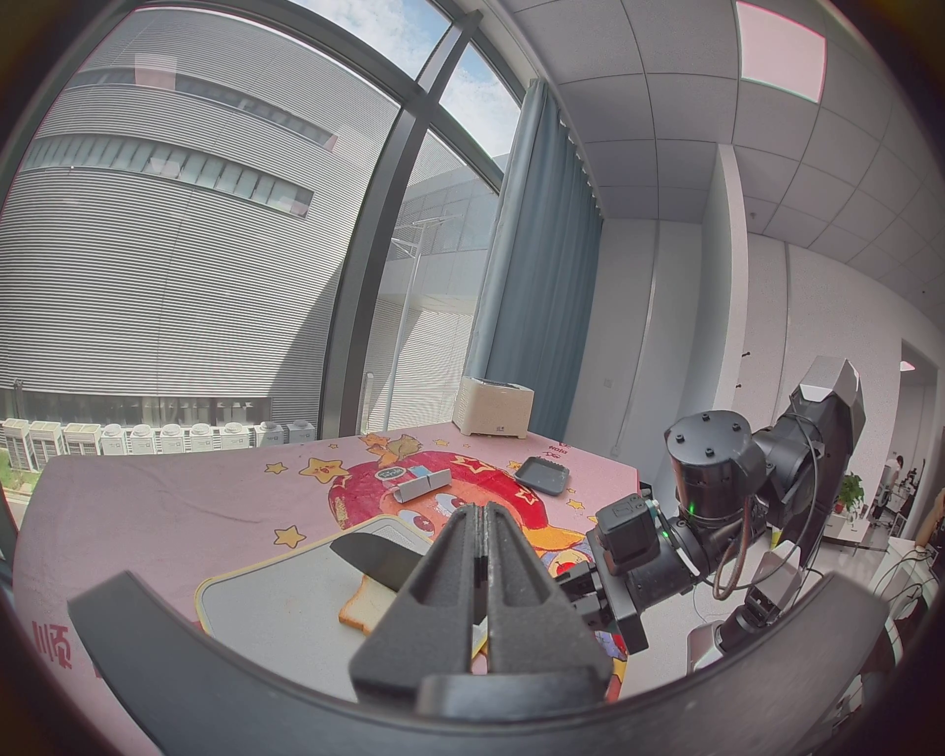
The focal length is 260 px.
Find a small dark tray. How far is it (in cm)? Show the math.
Pixel: (543, 474)
Edges: (519, 467), (567, 484)
Size in the image = √((567 - 519)² + (484 - 467)²) = 51 px
Physical size ≈ 11.6 cm
Depth = focal length · physical size / size in the image = 260 · 11.6 / 51 = 59.1 cm
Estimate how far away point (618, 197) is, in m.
2.177
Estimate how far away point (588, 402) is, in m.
2.804
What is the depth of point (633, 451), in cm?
250.7
